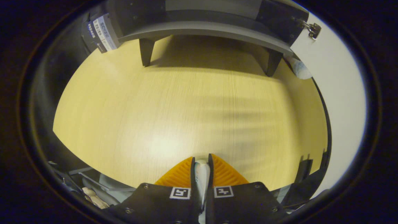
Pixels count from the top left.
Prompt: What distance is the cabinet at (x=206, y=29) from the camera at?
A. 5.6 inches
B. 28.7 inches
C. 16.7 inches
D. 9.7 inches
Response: A.

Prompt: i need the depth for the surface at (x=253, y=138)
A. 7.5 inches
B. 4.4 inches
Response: A.

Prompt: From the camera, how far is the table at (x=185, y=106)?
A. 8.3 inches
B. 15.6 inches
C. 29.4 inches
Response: A.

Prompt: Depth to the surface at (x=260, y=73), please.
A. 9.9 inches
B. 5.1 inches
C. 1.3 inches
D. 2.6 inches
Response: A.

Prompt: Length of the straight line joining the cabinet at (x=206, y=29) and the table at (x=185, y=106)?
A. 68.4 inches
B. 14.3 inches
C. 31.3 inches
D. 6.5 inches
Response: D.

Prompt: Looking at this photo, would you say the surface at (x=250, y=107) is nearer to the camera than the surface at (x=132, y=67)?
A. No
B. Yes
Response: B.

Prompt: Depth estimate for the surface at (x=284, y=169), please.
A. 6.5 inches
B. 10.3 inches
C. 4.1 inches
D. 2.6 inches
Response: A.

